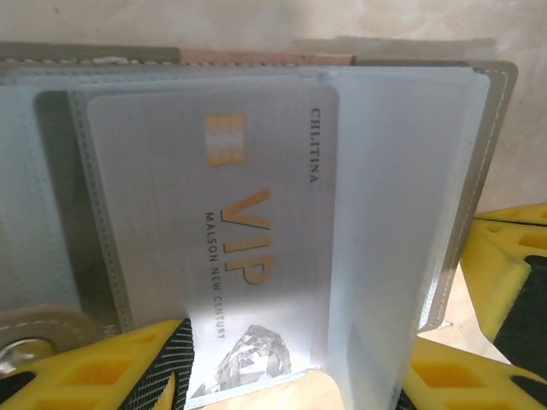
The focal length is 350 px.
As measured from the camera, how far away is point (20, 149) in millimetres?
71

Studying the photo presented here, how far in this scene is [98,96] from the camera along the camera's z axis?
0.235 feet

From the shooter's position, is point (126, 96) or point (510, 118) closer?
point (126, 96)

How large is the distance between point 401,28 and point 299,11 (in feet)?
0.106

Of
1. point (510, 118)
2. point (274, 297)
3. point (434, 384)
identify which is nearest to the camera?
point (434, 384)

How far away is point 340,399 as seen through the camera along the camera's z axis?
0.464ft

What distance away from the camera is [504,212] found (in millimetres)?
134

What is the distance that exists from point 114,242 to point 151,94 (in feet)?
0.115

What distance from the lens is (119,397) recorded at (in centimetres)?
5.6

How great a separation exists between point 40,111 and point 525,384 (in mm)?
106

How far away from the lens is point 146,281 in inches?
3.42

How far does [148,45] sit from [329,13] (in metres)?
0.046

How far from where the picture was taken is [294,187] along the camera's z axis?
0.301 ft

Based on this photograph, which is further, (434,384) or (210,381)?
(210,381)

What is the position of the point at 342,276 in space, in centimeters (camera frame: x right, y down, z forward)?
(2.0, 2.1, 10.1)

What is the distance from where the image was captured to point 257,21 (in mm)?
83

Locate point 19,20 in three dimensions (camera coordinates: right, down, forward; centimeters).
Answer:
(-4.8, -3.5, 6.6)

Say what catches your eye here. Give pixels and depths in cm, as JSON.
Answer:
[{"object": "whitish-grey card", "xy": [257, 261], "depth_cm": 9.5}]
